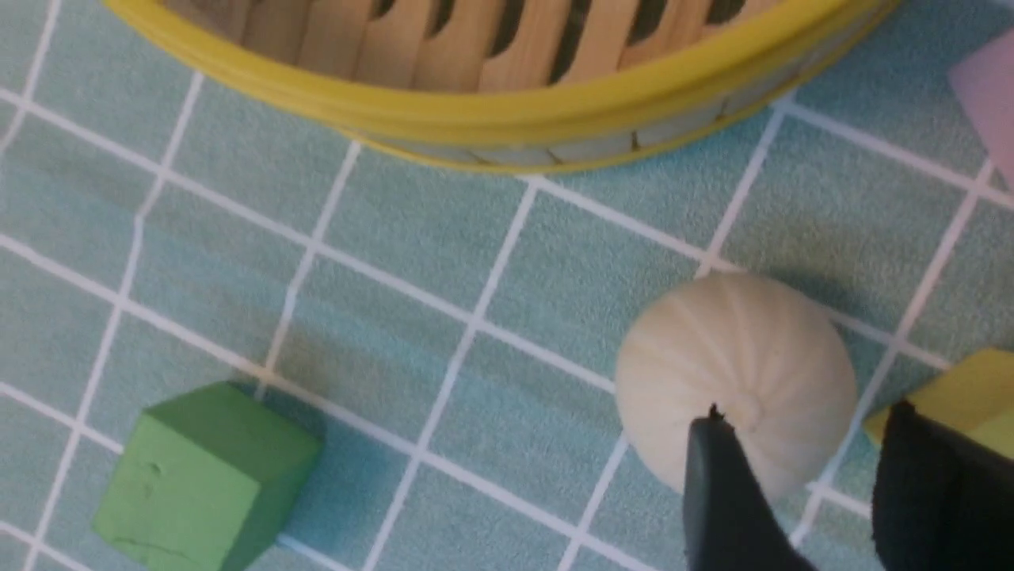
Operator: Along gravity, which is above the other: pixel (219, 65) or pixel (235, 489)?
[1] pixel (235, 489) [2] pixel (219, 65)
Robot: 2
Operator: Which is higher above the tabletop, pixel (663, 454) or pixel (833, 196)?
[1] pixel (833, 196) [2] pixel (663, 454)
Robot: 2
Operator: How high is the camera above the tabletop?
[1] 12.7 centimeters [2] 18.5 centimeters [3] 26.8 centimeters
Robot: 2
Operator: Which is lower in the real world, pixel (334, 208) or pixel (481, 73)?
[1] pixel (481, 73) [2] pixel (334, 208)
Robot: 2
